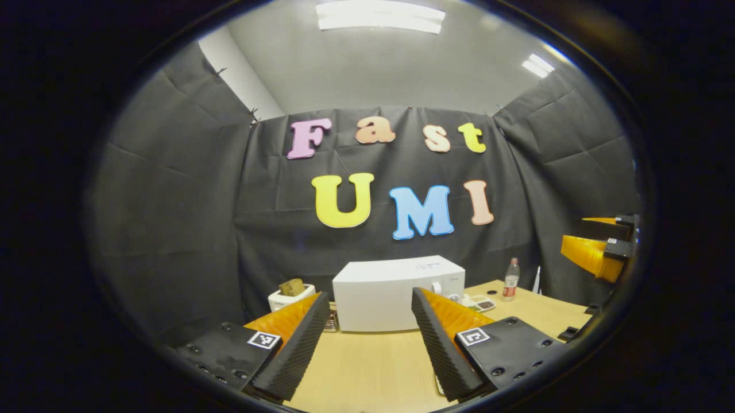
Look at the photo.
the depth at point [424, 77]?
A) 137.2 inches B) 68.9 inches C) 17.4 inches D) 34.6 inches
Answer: B
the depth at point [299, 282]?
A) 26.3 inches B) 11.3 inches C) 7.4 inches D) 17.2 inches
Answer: A
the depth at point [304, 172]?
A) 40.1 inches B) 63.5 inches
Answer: A
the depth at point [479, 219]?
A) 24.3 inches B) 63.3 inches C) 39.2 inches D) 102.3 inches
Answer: C
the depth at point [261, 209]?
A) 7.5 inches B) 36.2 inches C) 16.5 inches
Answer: B
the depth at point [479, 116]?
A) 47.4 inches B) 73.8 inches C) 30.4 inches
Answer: A
